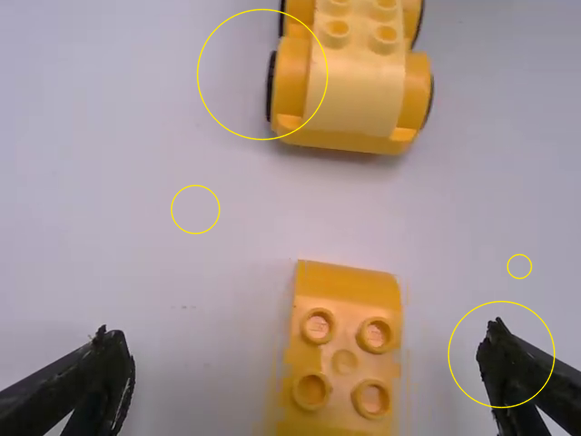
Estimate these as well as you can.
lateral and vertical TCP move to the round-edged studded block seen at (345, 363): 1.2cm right, then 0.2cm down
